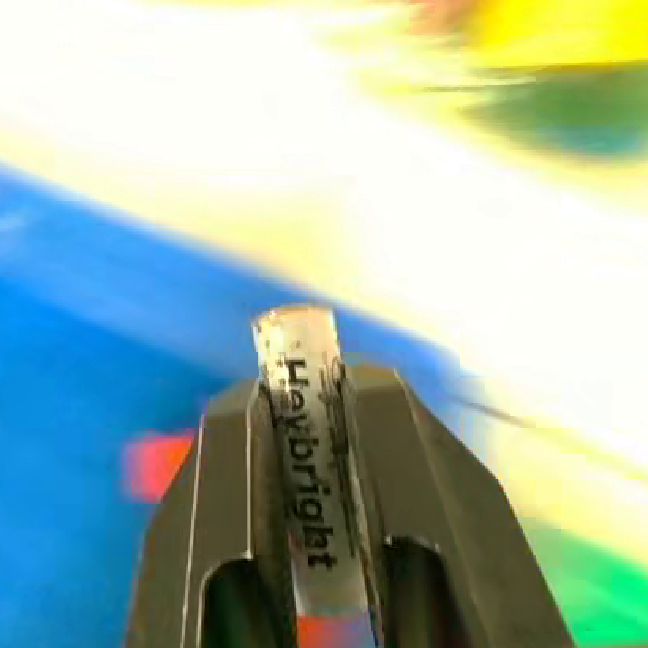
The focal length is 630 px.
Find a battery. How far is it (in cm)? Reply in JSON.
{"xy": [294, 335], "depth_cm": 9.4}
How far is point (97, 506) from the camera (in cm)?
21.2
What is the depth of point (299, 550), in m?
0.096
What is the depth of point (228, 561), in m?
0.063
